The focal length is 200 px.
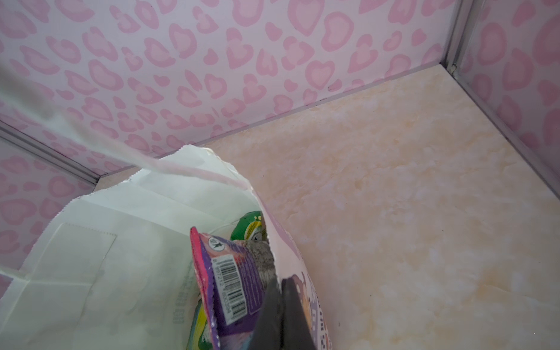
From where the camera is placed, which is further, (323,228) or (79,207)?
(323,228)

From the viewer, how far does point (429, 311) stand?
0.850 ft

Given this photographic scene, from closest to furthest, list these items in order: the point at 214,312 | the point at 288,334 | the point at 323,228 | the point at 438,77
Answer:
the point at 288,334 → the point at 214,312 → the point at 323,228 → the point at 438,77

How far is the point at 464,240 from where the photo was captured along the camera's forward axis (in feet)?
0.93

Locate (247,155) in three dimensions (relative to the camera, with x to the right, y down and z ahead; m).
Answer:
(-0.086, -0.047, 0.529)

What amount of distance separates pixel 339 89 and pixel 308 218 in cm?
34.9

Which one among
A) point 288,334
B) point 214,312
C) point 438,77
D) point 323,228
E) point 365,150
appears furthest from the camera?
point 438,77

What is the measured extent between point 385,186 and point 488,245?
146 mm

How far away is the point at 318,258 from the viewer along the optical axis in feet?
1.11

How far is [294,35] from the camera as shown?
0.44 metres

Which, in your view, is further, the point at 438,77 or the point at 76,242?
the point at 438,77

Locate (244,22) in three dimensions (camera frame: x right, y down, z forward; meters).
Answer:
(-0.074, -0.299, 0.420)

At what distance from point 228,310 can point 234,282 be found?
0.01 m

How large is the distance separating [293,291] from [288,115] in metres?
0.51

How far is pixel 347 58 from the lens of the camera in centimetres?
47.9

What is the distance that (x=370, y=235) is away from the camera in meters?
0.33

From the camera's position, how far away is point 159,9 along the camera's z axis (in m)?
0.40

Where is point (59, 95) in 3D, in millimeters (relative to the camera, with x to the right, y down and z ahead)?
(-580, -197, 529)

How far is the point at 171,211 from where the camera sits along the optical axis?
20.4 cm

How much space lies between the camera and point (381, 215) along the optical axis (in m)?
0.34

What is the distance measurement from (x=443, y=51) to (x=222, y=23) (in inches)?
19.98

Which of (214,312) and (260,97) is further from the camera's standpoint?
(260,97)

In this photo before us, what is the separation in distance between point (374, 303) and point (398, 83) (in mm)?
442
